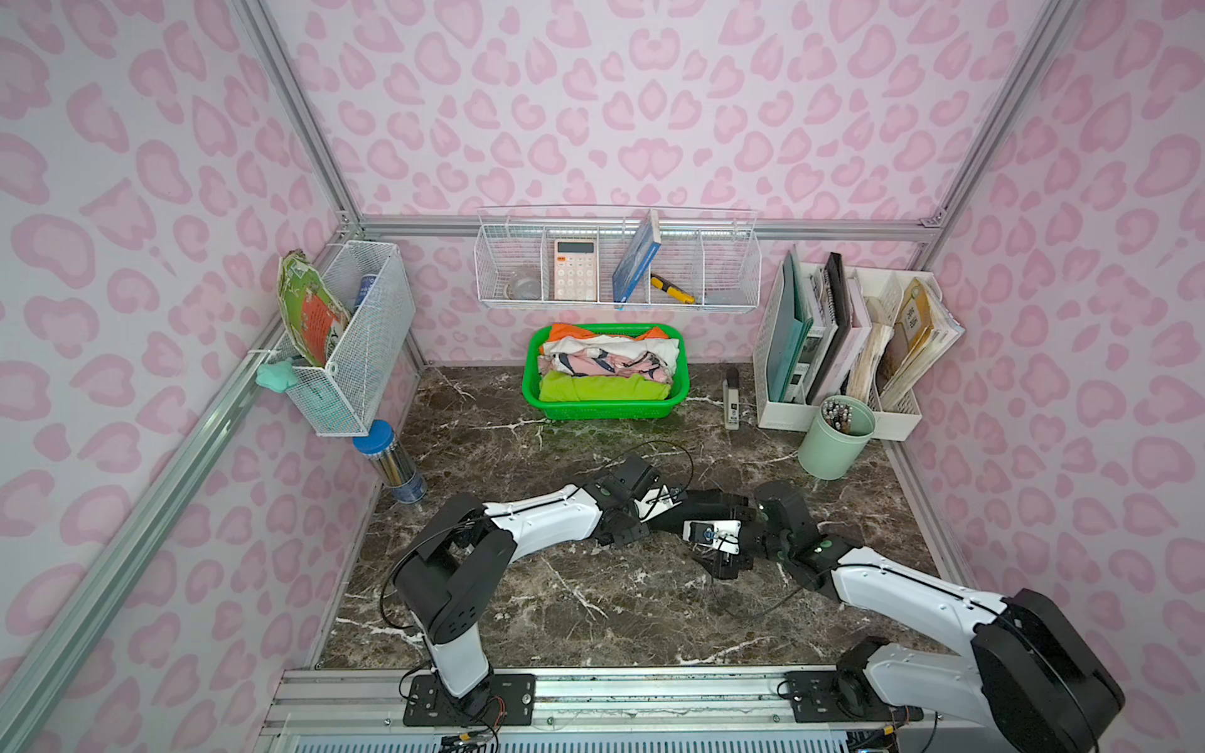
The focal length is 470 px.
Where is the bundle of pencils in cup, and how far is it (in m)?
(838, 414), 0.903 m
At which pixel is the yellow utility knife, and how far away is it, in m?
(658, 282), 0.999 m
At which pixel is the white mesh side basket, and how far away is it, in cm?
(341, 396), 74.5 cm
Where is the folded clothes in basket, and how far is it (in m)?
(577, 363), 1.072 m
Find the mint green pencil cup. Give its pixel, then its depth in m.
(826, 452), 0.951 m
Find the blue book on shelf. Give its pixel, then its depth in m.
(631, 273), 0.918 m
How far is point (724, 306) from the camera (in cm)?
98.8
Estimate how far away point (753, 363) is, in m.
1.238
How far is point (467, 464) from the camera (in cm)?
103.8
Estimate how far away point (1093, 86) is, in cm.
68.4
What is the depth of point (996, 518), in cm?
86.9
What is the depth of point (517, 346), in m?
1.233
